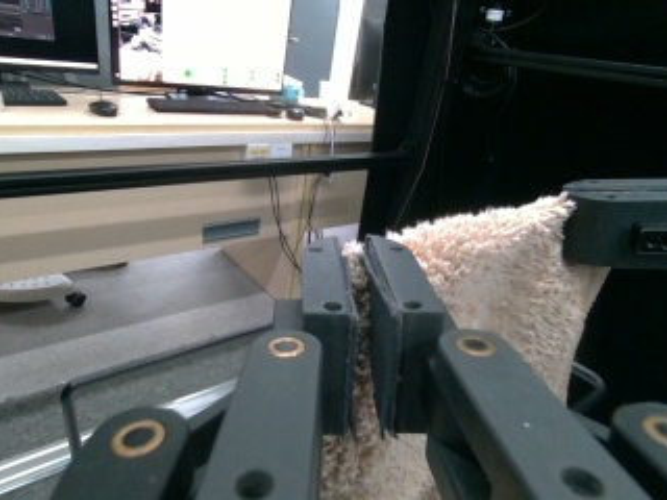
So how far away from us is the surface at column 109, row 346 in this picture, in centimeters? Estimated at 140.7 cm.
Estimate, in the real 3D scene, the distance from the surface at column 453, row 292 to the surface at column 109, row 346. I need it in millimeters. I'd say 1516 mm.
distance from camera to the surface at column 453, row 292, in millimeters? Maybe 128 mm.
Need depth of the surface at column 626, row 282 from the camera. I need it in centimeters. That's 113.0 cm.
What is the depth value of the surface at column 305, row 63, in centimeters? Roughly 378.8 cm.
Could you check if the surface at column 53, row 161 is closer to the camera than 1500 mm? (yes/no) Yes
